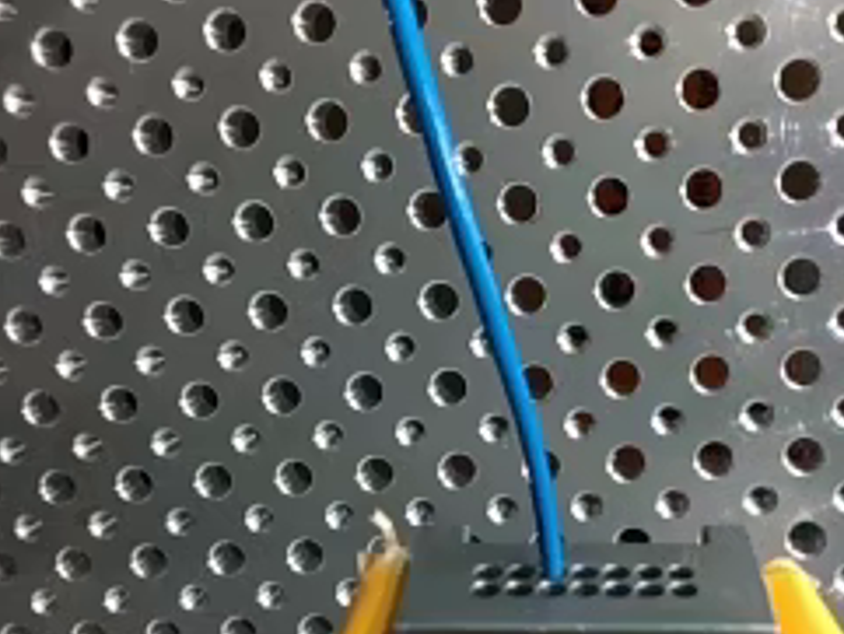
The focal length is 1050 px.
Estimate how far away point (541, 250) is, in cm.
23.3
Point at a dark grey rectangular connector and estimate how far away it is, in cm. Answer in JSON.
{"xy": [653, 625], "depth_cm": 11.1}
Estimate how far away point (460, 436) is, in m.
0.25
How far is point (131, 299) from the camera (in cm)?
24.5
